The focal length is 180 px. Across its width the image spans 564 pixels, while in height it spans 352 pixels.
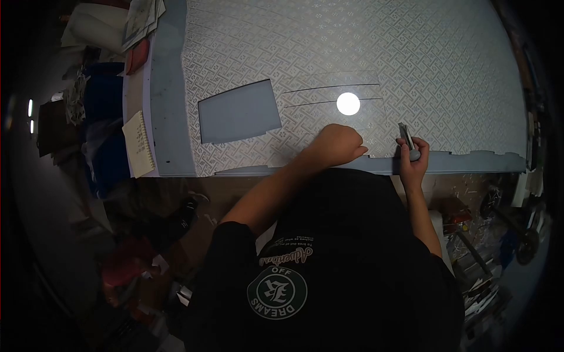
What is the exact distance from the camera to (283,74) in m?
0.431

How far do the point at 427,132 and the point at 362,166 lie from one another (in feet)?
0.745

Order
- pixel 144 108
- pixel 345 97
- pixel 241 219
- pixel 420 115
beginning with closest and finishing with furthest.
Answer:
pixel 241 219
pixel 420 115
pixel 144 108
pixel 345 97

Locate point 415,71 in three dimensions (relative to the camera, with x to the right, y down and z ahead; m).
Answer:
(0.369, -0.282, 0.335)

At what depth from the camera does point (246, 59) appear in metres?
0.437

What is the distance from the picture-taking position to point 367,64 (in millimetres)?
373

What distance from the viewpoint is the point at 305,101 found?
439 mm

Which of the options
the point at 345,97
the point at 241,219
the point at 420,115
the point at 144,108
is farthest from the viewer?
the point at 345,97

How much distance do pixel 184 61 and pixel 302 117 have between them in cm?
45.4

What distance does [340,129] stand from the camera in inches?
13.68

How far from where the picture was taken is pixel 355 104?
1.551 meters

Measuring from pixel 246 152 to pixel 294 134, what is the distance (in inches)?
5.92

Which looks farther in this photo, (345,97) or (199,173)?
(345,97)

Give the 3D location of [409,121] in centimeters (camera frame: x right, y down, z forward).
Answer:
(34.2, -14.0, 38.5)

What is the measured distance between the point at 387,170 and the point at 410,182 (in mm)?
88

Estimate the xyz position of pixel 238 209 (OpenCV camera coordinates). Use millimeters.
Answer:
(-84, 69, 336)

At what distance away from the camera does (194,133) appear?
1.771 feet

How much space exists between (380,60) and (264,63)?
31.8 centimetres

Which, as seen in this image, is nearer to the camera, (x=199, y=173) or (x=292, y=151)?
(x=292, y=151)

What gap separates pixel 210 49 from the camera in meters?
0.442

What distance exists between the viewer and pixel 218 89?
0.481 m

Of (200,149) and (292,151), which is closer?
(292,151)

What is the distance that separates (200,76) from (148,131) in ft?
1.240
